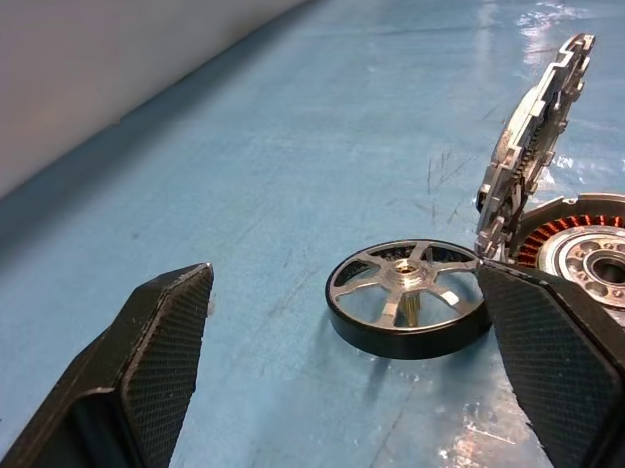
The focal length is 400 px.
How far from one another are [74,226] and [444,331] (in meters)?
0.326

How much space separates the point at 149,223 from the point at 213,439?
0.642 feet

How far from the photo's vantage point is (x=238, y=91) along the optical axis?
19.18 inches

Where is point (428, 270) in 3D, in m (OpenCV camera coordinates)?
(0.057, 0.018, 0.195)

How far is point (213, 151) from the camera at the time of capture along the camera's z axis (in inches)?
15.34

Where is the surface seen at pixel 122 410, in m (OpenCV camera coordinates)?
(-0.029, 0.027, 0.060)

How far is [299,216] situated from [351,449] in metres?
0.163

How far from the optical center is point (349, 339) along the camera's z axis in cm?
18.2

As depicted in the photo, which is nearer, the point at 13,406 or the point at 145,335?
the point at 145,335

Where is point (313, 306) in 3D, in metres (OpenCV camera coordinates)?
(0.000, 0.042, 0.229)

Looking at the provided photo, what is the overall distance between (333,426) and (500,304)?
0.114 m

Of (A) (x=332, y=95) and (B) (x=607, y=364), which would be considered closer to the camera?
(B) (x=607, y=364)

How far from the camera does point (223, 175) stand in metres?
0.353

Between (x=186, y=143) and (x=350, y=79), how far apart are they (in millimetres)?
195

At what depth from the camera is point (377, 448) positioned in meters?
0.168

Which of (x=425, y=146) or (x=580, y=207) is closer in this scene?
(x=580, y=207)

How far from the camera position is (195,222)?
312 millimetres

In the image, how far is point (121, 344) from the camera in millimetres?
66

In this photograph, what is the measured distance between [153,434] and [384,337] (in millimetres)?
114

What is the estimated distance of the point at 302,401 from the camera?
7.47 inches

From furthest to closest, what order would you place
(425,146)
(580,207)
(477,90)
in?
(477,90) → (425,146) → (580,207)

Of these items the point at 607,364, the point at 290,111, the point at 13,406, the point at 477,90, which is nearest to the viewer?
the point at 607,364

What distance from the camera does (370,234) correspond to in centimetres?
26.2
